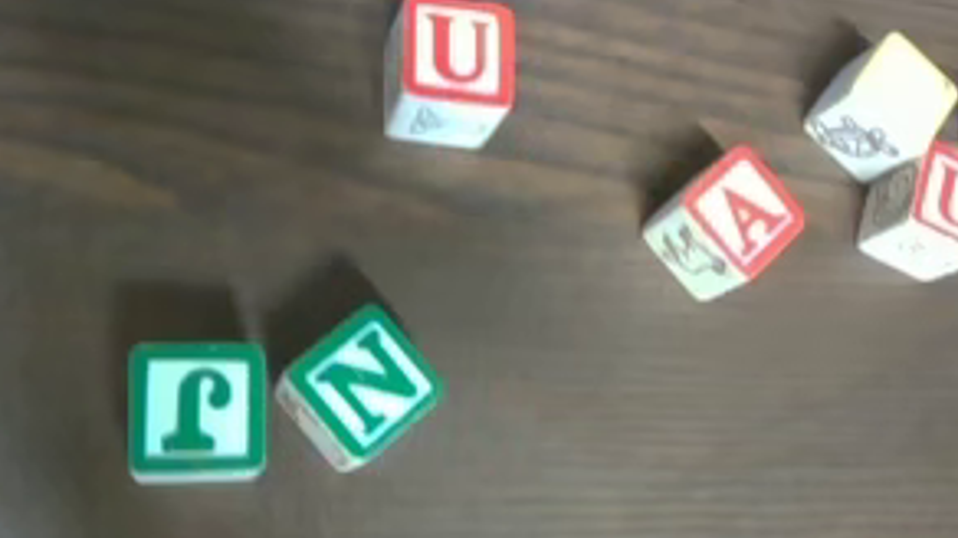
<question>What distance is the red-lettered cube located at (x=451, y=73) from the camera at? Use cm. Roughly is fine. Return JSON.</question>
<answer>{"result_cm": 29}</answer>
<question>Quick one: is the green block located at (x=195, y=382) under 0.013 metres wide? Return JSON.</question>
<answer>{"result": false}</answer>
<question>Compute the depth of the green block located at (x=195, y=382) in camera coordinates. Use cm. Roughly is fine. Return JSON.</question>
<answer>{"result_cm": 25}</answer>
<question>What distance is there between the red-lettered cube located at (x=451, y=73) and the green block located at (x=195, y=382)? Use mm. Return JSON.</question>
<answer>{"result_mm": 105}</answer>
